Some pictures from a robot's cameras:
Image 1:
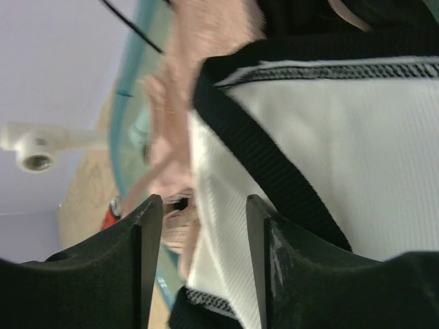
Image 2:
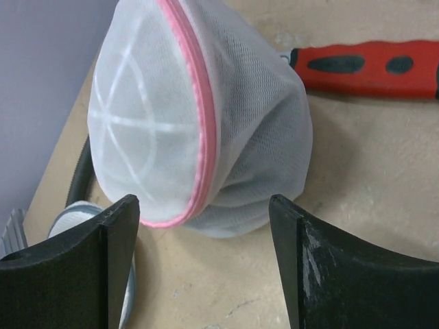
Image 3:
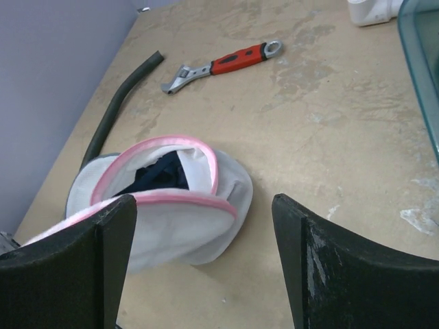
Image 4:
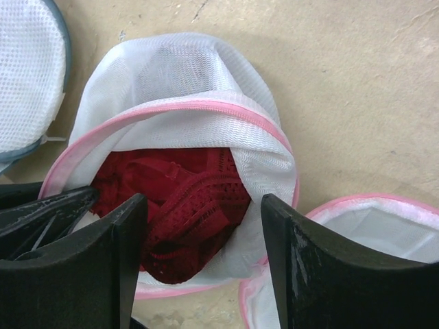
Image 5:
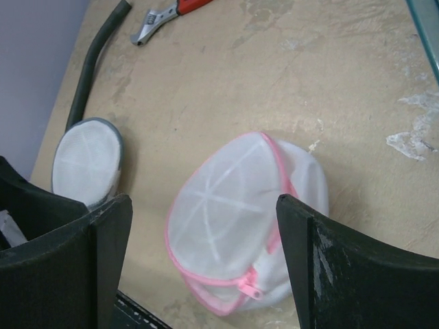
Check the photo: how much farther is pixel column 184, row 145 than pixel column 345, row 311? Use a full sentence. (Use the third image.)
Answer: Subtracting the depth of pixel column 345, row 311 from that of pixel column 184, row 145 gives 0.308m.
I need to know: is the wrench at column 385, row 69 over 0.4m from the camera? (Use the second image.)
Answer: no
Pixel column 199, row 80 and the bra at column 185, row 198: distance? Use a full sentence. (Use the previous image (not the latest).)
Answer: The Euclidean distance from pixel column 199, row 80 to the bra at column 185, row 198 measures 0.066m.
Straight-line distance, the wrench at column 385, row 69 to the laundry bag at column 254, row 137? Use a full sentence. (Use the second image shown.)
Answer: The real-world distance between the wrench at column 385, row 69 and the laundry bag at column 254, row 137 is approximately 0.096m.
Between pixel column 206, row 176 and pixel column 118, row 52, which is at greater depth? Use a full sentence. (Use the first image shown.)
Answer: Of pixel column 206, row 176 and pixel column 118, row 52, the camera is farther from pixel column 118, row 52.
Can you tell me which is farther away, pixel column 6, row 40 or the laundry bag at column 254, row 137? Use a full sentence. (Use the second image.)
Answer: Seen from the camera, of pixel column 6, row 40 and the laundry bag at column 254, row 137 the further one is pixel column 6, row 40.
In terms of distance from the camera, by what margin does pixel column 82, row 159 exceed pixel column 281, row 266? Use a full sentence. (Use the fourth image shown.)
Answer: Pixel column 82, row 159 sits deeper in the scene than pixel column 281, row 266, by 0.076m.
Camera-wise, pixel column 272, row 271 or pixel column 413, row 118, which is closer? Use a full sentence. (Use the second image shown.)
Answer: Comparing pixel column 272, row 271 with pixel column 413, row 118, the nearer to the camera is pixel column 413, row 118.
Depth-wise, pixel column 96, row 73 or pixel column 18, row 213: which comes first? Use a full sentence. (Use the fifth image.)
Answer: Looking at pixel column 96, row 73 and pixel column 18, row 213, what sits nearer the lens is pixel column 18, row 213.
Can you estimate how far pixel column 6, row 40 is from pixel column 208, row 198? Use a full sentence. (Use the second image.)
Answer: The straight-line distance between pixel column 208, row 198 and pixel column 6, row 40 is 0.500m.
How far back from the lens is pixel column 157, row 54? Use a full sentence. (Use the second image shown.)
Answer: Pixel column 157, row 54 has a depth from the camera of 0.150m.
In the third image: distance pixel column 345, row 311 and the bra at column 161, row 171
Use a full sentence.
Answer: The vector from pixel column 345, row 311 to the bra at column 161, row 171 has a length of 0.332m.
